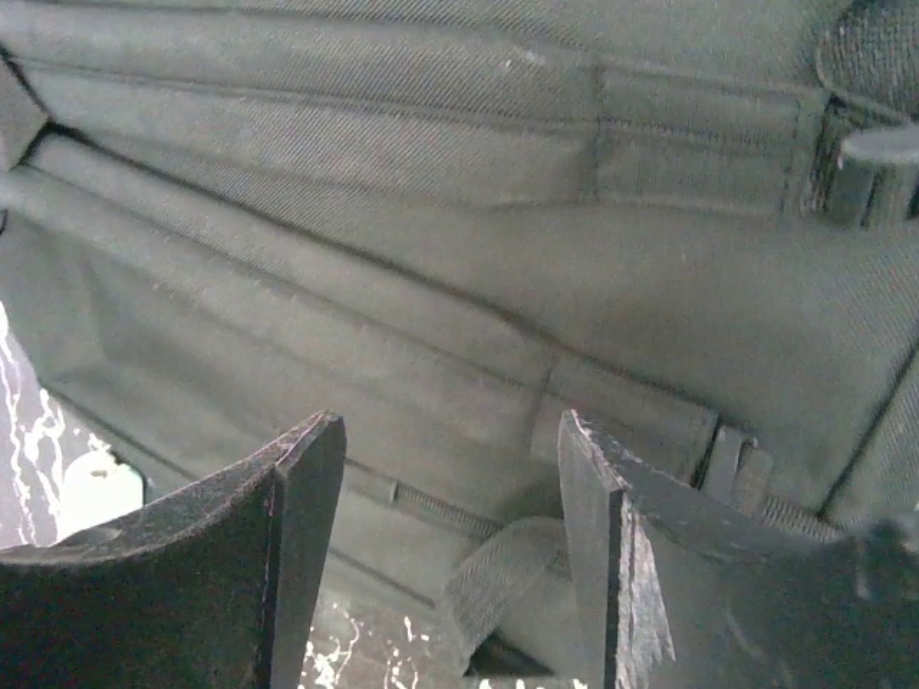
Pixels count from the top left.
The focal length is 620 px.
0.041 m of clearance, enough for the webbing strap at (504, 576)? -> yes
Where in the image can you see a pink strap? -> I can't find the pink strap in this picture.
